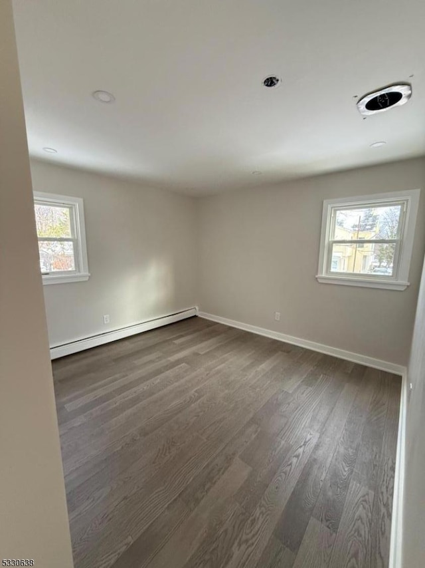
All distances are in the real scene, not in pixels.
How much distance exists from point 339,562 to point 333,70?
101 inches

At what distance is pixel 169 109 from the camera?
1629mm

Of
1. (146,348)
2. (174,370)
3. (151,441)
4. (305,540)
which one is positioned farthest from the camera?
(146,348)

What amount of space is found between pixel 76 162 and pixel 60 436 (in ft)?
9.46

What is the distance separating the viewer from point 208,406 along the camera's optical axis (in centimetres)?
213

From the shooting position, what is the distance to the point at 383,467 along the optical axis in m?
1.57

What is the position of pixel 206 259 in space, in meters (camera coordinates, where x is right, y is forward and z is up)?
(-0.13, 4.64, 0.50)

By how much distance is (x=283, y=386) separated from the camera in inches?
96.1

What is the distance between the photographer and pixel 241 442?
1.75 meters

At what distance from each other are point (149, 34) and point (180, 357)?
2966 millimetres

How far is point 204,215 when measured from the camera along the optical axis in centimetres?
451

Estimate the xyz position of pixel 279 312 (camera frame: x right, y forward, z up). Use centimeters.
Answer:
(110, 366, -46)

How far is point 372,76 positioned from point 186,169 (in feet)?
6.79

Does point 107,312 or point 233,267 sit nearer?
point 107,312

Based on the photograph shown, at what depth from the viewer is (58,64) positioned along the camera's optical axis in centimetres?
124

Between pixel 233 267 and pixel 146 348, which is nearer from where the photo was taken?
pixel 146 348

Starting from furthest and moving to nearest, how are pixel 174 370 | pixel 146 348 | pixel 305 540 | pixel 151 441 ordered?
1. pixel 146 348
2. pixel 174 370
3. pixel 151 441
4. pixel 305 540

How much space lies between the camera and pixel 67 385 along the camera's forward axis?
2.42 meters

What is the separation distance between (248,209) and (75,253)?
274 cm

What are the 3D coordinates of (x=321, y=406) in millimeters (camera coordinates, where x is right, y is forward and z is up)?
(1044, 2164, -1172)

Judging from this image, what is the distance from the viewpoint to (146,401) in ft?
7.17

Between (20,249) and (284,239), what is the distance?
3.37 m
